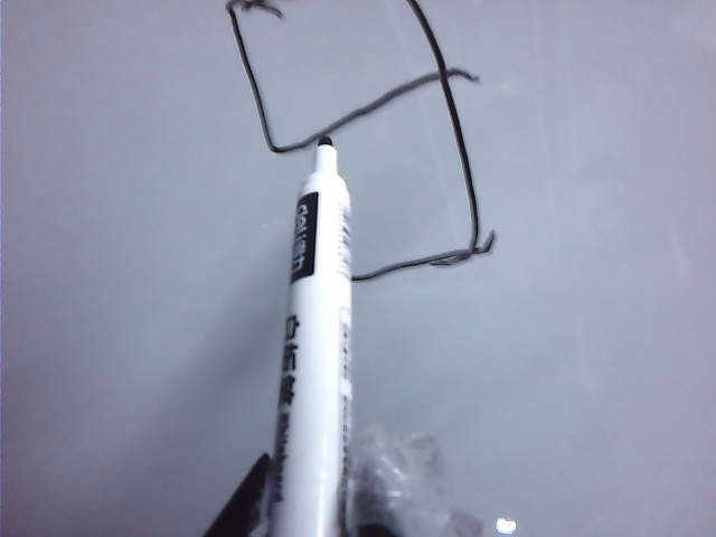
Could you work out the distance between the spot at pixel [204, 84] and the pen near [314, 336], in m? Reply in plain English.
The real-world distance between the spot at pixel [204, 84] and the pen near [314, 336] is approximately 0.147 meters.

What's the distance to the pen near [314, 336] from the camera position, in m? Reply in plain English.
The camera sees the pen near [314, 336] at a depth of 0.110 meters.

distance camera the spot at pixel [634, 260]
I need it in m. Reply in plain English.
Relative to the camera, the spot at pixel [634, 260] sits at a depth of 0.200 meters.

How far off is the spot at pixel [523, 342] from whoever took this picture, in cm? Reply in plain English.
The distance between the lens and the spot at pixel [523, 342] is 23.6 centimeters.

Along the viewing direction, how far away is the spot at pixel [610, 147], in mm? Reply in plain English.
From where the picture was taken, the spot at pixel [610, 147] is about 181 millimeters away.

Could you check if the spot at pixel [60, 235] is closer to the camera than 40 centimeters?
Yep.

